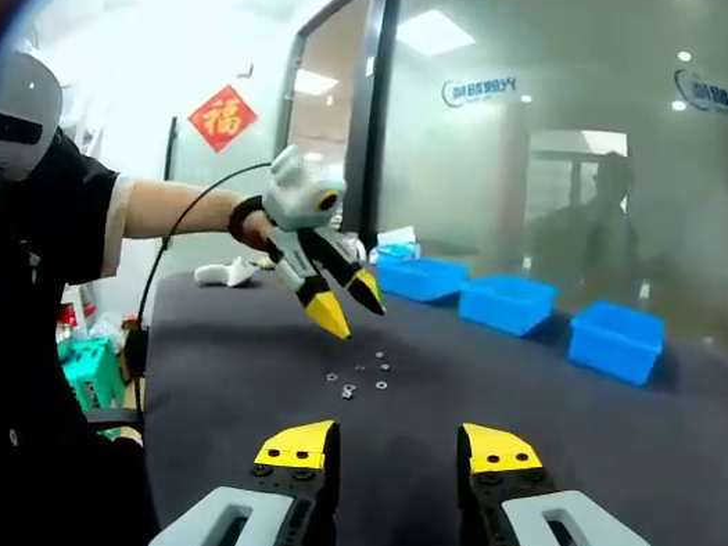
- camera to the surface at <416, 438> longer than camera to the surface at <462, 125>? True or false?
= False
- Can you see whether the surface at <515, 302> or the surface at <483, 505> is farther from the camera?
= surface at <515, 302>
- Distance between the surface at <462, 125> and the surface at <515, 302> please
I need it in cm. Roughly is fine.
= 58
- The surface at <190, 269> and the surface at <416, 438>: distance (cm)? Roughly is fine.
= 183
